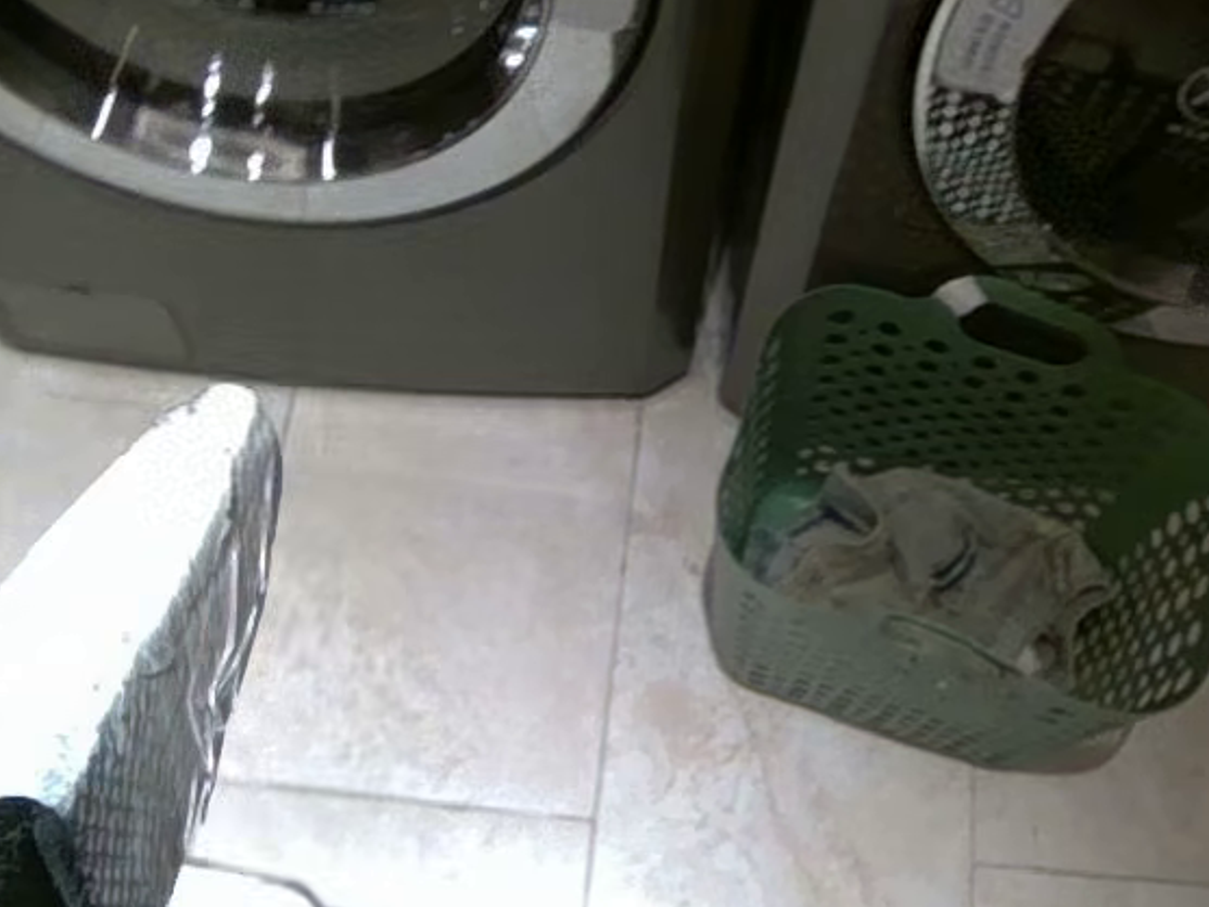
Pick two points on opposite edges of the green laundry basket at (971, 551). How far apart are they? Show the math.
Physical span ≈ 39.4 cm
Opposite edges: (909, 742), (1053, 305)
Span in pixels = √((1053 - 909)² + (742 - 305)²) = 460 px
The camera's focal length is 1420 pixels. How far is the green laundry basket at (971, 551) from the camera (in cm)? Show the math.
Depth = focal length · physical span / span in pixels = 1420 · 39.4 / 460 = 121.6 cm
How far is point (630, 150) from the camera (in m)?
1.04
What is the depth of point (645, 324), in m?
1.27
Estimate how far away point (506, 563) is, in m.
1.32
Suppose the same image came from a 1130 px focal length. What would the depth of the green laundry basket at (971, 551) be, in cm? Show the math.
Depth = focal length · physical span / span in pixels = 1130 · 39.4 / 460 = 96.8 cm
